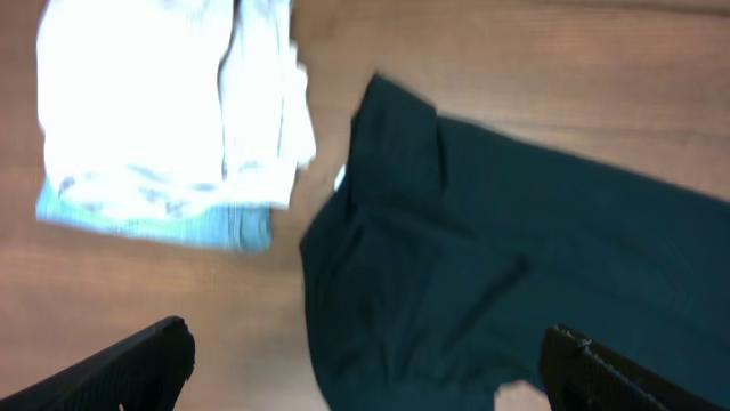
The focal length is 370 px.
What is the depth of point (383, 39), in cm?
46.9
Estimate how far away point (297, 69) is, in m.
0.418
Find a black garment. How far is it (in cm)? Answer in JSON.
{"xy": [485, 239], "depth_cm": 44.3}
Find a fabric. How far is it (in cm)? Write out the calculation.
Pixel: (168, 146)
Opposite edges: (39, 110), (307, 110)
Size in pixels = 307 - 39 = 268 px
Actual size ≈ 27.8 cm
Distance from the camera = focal length · actual size / size in pixels = 370 · 27.8 / 268 = 38.4 cm
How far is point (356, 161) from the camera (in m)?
0.451
